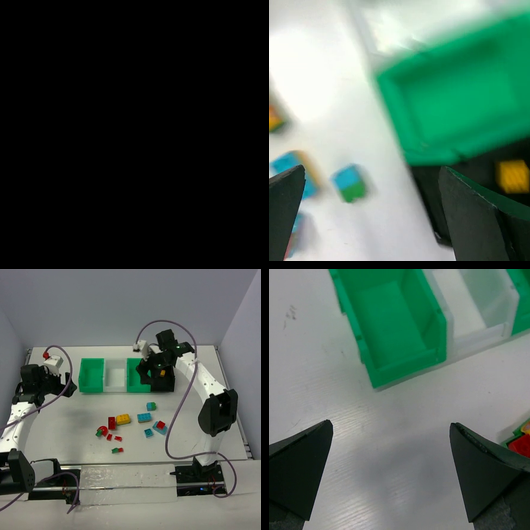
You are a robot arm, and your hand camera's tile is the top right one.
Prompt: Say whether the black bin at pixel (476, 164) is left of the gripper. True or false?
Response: false

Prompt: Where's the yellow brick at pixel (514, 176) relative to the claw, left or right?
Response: right

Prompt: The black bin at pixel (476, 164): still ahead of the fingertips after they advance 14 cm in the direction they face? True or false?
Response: false

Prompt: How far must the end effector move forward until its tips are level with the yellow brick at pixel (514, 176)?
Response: 8.3 cm

